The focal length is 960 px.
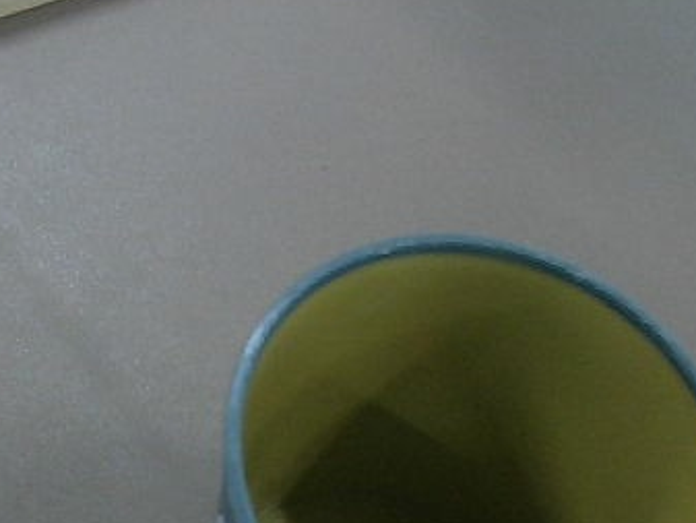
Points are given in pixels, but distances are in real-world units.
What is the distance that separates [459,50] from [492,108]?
30 mm

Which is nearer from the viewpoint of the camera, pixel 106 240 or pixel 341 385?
pixel 341 385

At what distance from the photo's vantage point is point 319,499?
0.229 meters

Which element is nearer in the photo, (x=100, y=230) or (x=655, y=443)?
(x=655, y=443)

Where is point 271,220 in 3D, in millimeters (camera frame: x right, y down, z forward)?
(-23, -12, 292)

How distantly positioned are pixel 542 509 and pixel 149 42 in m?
0.210

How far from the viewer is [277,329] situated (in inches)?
5.97

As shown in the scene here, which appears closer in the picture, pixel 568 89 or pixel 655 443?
pixel 655 443

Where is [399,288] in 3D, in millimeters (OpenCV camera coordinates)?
(9, 5, 173)

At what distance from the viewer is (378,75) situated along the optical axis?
342 mm

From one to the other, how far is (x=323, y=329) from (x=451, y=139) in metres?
0.172

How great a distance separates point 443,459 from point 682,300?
126 mm

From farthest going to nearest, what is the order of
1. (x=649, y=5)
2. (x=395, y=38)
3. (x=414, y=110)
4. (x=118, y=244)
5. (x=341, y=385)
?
1. (x=649, y=5)
2. (x=395, y=38)
3. (x=414, y=110)
4. (x=118, y=244)
5. (x=341, y=385)

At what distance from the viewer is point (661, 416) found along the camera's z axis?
0.542ft

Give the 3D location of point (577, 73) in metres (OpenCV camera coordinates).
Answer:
(0.084, -0.068, 0.365)

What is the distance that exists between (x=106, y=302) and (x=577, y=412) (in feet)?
0.447

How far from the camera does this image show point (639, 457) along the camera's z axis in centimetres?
17.2

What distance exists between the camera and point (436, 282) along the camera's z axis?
0.173 m

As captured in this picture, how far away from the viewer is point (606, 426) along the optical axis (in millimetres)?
178

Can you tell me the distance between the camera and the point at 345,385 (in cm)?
19.5

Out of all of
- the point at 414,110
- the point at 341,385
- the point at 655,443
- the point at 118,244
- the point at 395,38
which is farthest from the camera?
the point at 395,38

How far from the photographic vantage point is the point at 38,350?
0.814 feet

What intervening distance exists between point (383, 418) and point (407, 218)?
0.108 metres
